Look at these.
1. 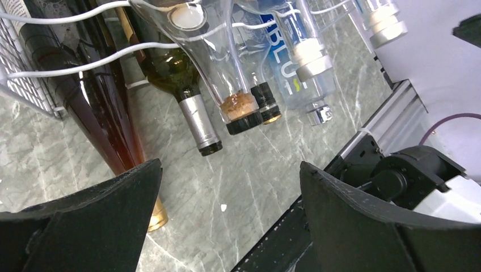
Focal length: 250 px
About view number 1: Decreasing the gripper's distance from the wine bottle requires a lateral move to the left.
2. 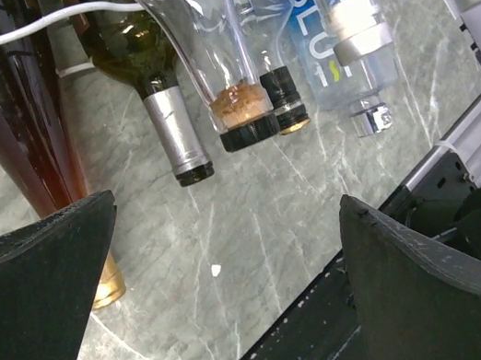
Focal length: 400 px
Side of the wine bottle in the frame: left.
